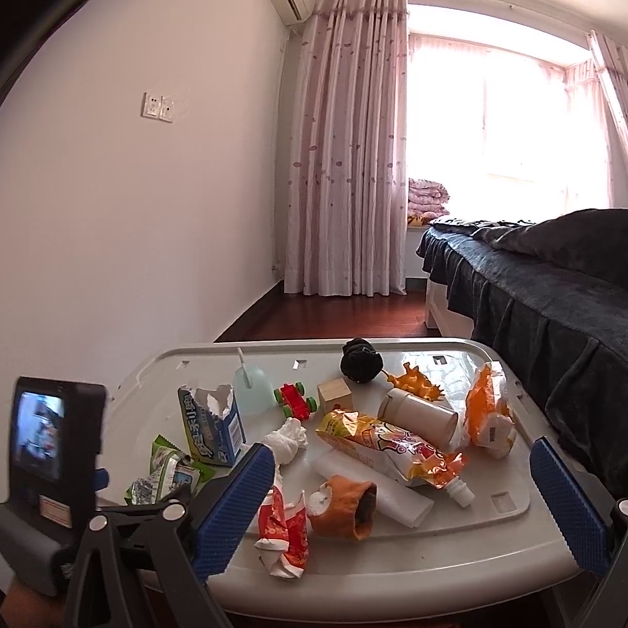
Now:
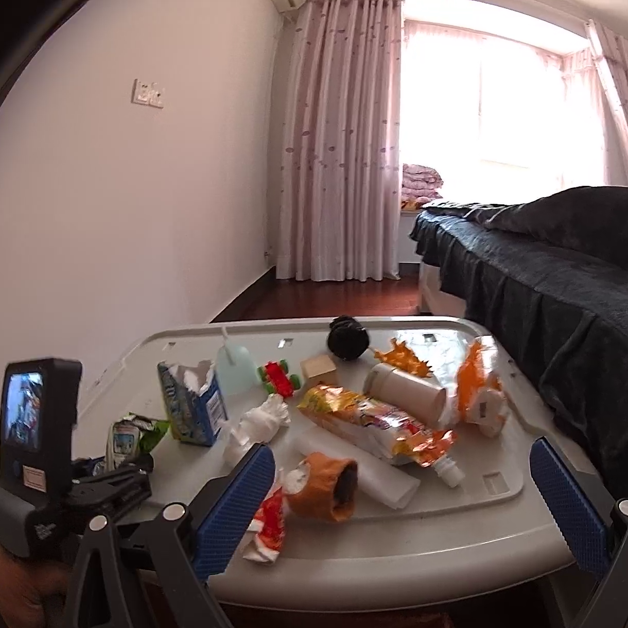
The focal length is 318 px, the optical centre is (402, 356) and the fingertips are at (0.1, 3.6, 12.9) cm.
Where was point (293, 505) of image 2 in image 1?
[316, 525]
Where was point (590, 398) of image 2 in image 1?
[593, 420]
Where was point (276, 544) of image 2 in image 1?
[300, 561]
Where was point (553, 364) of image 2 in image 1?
[558, 388]
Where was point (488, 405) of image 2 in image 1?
[497, 430]
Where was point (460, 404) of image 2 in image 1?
[471, 428]
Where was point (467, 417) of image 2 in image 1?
[477, 441]
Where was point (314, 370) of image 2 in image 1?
[330, 393]
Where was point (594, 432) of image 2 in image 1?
[596, 452]
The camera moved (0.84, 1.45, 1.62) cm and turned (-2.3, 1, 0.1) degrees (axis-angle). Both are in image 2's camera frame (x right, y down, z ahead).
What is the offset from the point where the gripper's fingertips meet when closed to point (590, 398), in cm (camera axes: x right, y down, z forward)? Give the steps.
In image 1: (593, 420)
Lens distortion: too large to triangulate
Depth ≈ 29.0 cm
Right of the camera ≈ 19.7 cm
Down from the camera ≈ 4.5 cm
From the fingertips = (right, down, depth) − fingertips = (19.7, 4.5, 29.0) − (0.1, 3.6, 12.9) = (19.6, 0.9, 16.1) cm
Between the fingers? no
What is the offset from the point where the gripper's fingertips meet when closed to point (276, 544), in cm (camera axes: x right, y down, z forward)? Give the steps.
In image 1: (300, 561)
Lens distortion: too large to triangulate
Depth ≈ 17.1 cm
Right of the camera ≈ -8.4 cm
Down from the camera ≈ 12.5 cm
From the fingertips = (right, down, depth) − fingertips = (-8.4, 12.5, 17.1) − (0.1, 3.6, 12.9) = (-8.5, 8.9, 4.2) cm
Between the fingers? no
